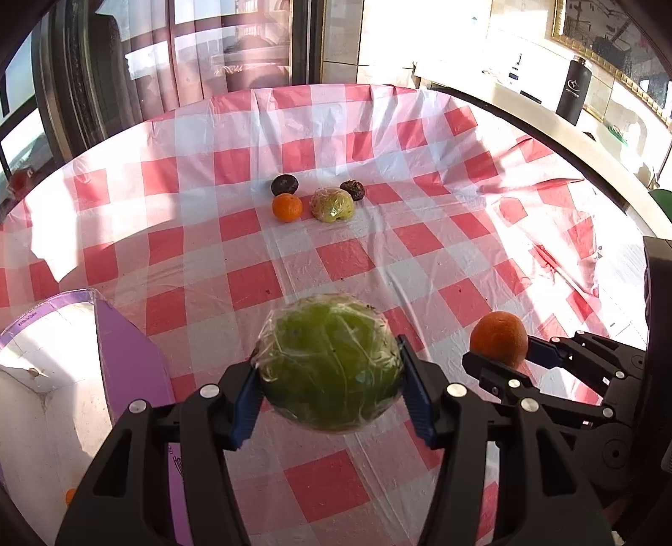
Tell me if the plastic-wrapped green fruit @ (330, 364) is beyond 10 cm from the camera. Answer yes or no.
No.
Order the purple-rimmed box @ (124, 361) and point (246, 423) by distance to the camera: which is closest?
Point (246, 423).
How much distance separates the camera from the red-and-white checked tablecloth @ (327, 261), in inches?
Around 12 in.
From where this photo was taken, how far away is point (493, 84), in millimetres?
Around 392 mm.
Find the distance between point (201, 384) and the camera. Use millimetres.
Around 208 mm.
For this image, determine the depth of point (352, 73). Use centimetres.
Around 43 cm.
